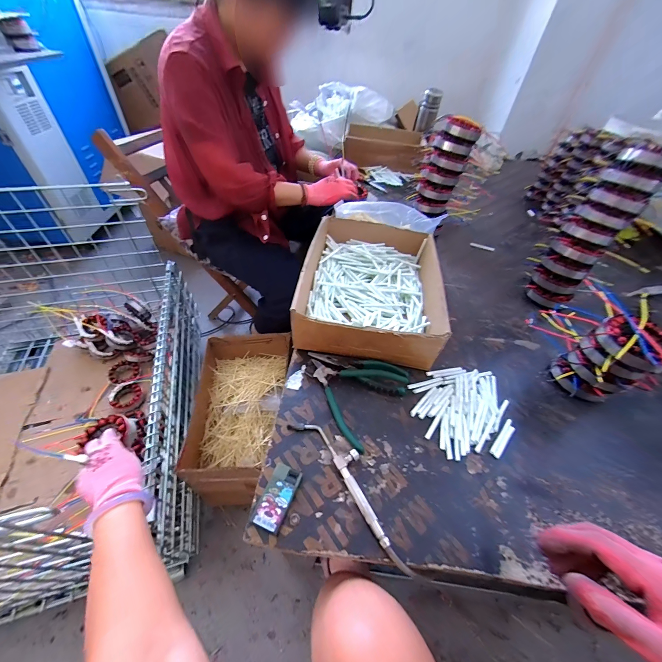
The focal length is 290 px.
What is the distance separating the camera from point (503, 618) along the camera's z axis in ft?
2.295

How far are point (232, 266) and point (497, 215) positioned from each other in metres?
0.968

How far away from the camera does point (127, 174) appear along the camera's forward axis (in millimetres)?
834

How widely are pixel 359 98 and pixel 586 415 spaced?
134.3cm

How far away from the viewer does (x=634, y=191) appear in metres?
0.479

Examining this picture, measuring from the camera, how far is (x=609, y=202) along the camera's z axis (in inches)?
19.92

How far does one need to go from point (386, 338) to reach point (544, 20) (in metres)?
1.487

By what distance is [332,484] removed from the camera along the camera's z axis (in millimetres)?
356

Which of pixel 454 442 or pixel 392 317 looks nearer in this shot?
pixel 454 442

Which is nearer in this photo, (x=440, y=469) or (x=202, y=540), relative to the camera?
(x=440, y=469)

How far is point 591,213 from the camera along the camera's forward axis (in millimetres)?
524

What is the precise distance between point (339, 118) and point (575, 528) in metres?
1.398

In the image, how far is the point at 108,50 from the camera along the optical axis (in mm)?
1397

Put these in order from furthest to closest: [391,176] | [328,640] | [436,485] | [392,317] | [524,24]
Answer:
[524,24] > [391,176] > [392,317] > [436,485] > [328,640]

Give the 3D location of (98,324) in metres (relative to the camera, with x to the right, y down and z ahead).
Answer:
(-0.734, -0.019, 0.907)

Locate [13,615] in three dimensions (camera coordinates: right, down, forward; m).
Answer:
(-0.631, 0.566, 0.572)

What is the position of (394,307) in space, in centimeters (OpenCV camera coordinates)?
(12.4, -4.7, 56.5)

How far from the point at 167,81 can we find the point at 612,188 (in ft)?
2.929

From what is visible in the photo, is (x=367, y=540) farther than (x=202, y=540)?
No

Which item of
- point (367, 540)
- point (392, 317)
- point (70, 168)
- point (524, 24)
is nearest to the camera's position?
point (367, 540)

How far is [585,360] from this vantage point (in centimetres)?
44.1

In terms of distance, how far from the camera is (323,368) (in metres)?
0.452

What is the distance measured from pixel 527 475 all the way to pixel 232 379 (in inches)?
27.19
